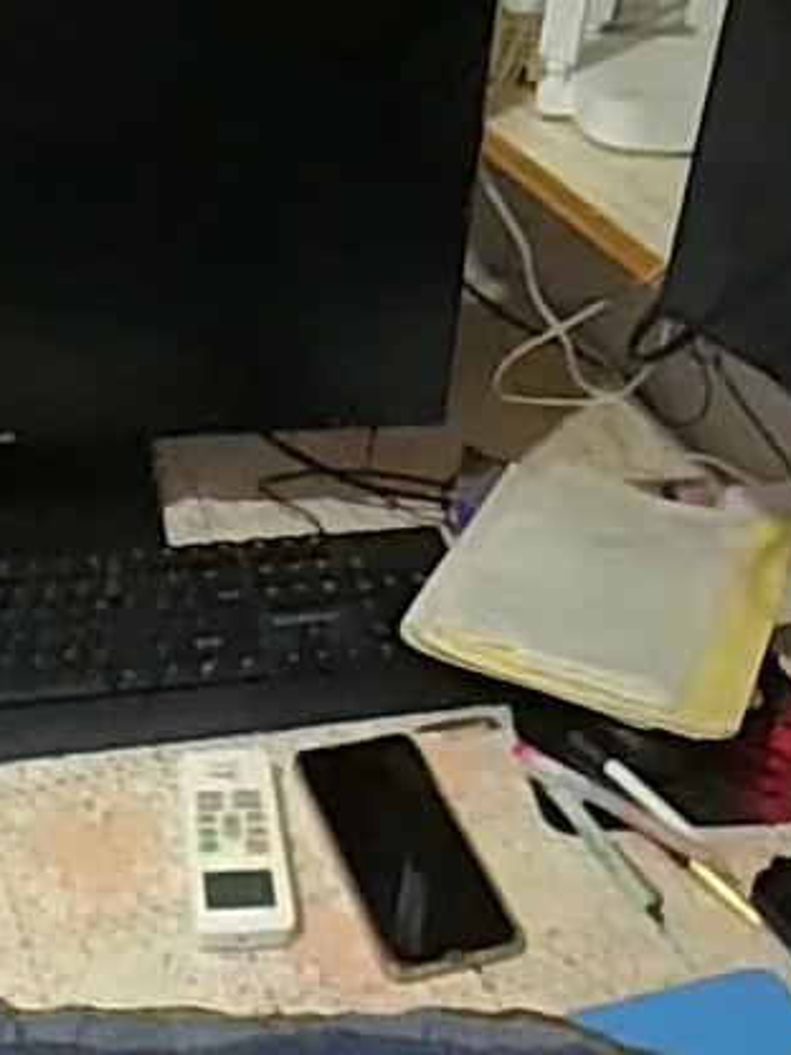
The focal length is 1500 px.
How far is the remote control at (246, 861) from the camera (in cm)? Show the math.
Opposite edges: (227, 750), (251, 947)
True span across the line of sight ≈ 11.0 cm
Span in pixels = √((251 - 227)² + (947 - 750)²) = 198 px
Distance = focal length · true span / span in pixels = 1500 · 11.0 / 198 = 83.3 cm
